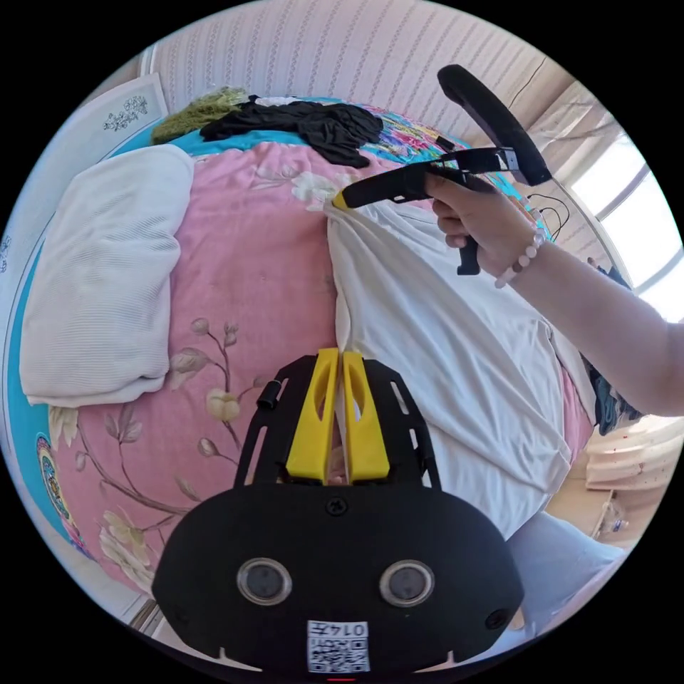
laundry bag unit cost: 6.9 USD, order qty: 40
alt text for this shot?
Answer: Handling white fabric on a bed with grippers
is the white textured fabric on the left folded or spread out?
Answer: It's folded into a thick bundle.
What's the 3D distance the point seen at (457, 356) to the pink floral bedspread seen at (249, 271)?
Answer: I'd say 28.8 centimetres.
So how far away from us is the point seen at (457, 356) in this picture?
Answer: Estimated at 25.3 centimetres.
What depth does the camera see the spot at (245, 296) at?
Answer: About 20.1 centimetres from the camera.
distance camera the pink floral bedspread seen at (249, 271)
Answer: Looks like 21.1 centimetres.
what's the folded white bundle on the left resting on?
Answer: It's on the bed, on top of the pink floral cover.
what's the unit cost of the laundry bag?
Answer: The laundry bag costs 6.9 USD per unit.
